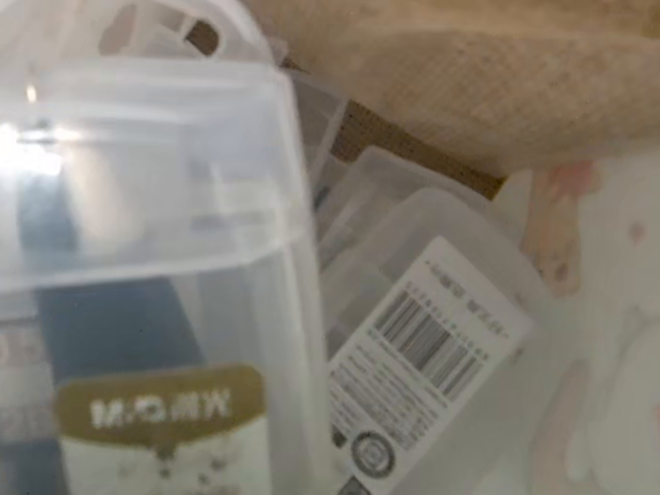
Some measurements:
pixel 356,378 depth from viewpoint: 5.5 inches
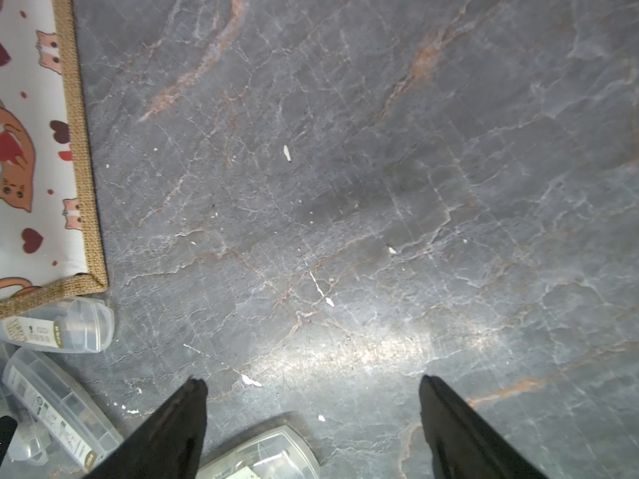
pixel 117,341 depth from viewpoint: 8.8 inches
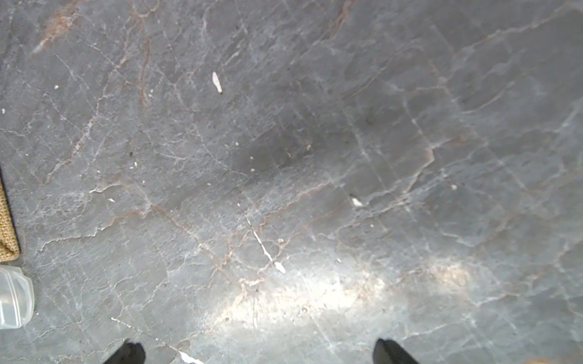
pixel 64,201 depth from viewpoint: 6.4 inches
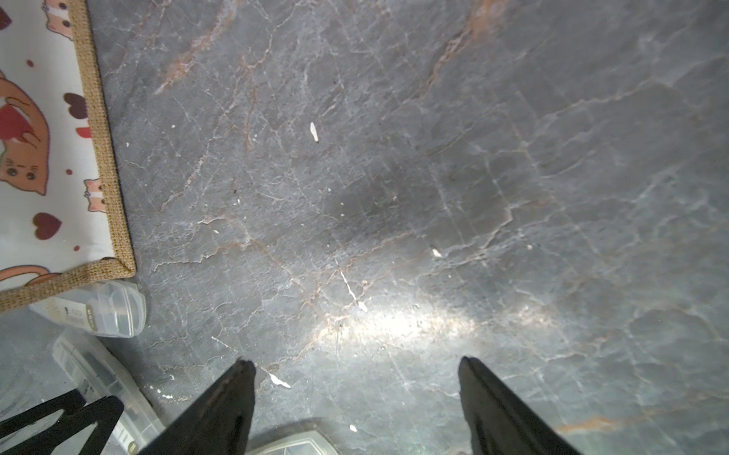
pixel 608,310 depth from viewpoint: 4.2 inches
